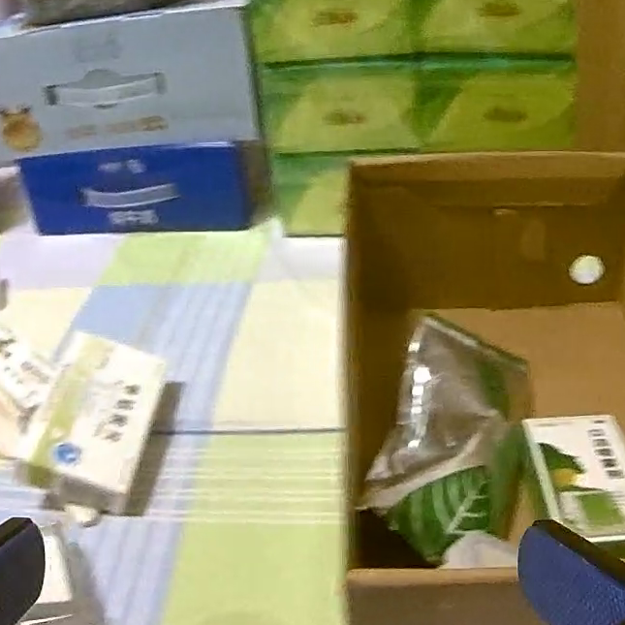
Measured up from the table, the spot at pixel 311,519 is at 0 mm.
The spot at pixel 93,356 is 44 mm above the table.
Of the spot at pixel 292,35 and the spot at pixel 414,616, the spot at pixel 414,616 is lower.
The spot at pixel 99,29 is 211 mm above the table.
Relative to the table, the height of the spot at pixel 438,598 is 127 mm.
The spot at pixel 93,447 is 32 mm above the table.
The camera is 340 mm above the table.
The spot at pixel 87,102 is 144 mm above the table.
